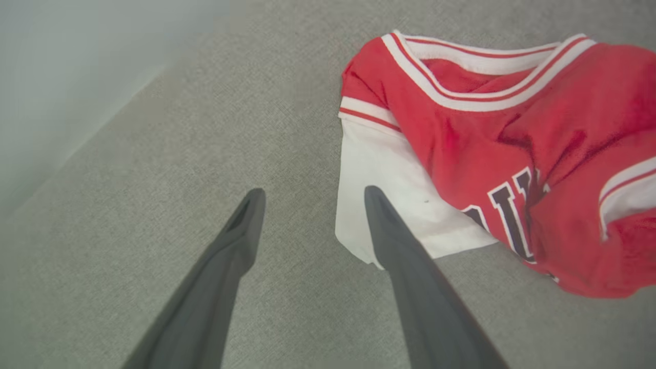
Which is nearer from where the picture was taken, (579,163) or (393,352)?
(579,163)

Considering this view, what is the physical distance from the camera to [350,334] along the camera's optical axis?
182 mm

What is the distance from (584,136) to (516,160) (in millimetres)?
35

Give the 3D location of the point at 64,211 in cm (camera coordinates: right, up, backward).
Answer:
(-24.5, -3.2, -22.5)

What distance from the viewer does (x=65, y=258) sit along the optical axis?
215 millimetres

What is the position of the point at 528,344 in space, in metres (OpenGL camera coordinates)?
(0.155, -0.127, -0.179)

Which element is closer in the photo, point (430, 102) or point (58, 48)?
point (430, 102)

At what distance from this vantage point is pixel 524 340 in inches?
7.05

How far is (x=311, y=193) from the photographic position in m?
0.197

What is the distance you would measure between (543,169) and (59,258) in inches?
15.16

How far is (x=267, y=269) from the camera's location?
192 mm

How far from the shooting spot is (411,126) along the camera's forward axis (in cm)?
17.8

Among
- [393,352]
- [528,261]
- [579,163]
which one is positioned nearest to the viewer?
[579,163]

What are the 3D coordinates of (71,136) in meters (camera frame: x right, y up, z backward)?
(-0.411, 0.067, -0.389)

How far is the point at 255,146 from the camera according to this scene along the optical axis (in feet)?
0.686

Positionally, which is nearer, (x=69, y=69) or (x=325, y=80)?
(x=325, y=80)

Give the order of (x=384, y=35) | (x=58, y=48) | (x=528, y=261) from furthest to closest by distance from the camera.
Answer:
(x=58, y=48) → (x=384, y=35) → (x=528, y=261)

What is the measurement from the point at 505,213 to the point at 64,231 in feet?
1.173

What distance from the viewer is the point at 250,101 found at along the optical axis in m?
0.218

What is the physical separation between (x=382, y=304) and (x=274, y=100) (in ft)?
0.604

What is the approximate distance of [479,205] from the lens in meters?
0.151

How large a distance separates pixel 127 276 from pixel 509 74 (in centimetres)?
35.0

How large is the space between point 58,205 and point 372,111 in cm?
30.5
